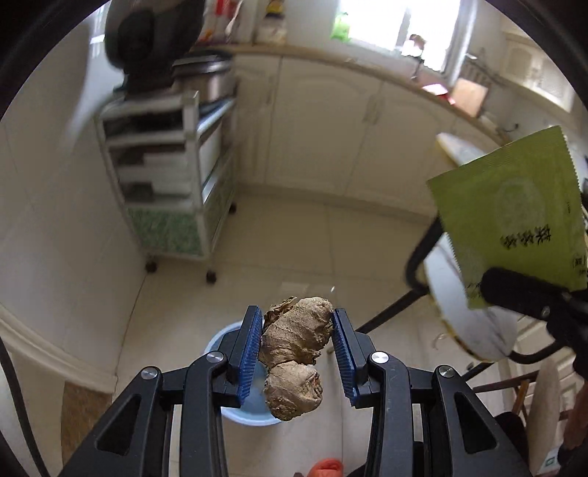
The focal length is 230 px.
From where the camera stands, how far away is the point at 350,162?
1.255 meters

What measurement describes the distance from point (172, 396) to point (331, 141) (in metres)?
1.278

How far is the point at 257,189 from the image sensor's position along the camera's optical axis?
4.569 ft

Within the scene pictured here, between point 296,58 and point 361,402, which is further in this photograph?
point 296,58

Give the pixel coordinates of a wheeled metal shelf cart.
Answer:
[172,176]

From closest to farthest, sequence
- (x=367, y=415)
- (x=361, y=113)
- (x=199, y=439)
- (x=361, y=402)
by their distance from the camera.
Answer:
(x=199, y=439)
(x=361, y=402)
(x=367, y=415)
(x=361, y=113)

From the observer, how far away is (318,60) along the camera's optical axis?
80.8 cm

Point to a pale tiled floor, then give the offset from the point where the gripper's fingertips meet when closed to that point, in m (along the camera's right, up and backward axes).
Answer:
[294,239], offset (-0.015, 0.086, -1.065)

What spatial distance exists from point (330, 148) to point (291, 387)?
49.72 inches

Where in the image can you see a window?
(397, 22)

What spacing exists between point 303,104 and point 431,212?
118.7 cm

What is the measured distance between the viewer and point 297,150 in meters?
1.195

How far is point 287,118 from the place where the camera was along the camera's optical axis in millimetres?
1049

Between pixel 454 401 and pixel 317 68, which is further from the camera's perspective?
pixel 317 68

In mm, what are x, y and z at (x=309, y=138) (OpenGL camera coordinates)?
(65, 582, -1141)

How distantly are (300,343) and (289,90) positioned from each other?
3.754 ft

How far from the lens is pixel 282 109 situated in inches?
39.77

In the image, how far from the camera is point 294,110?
39.79 inches

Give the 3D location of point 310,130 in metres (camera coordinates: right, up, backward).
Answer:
(0.070, 0.614, -1.103)

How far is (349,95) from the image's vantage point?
947 mm
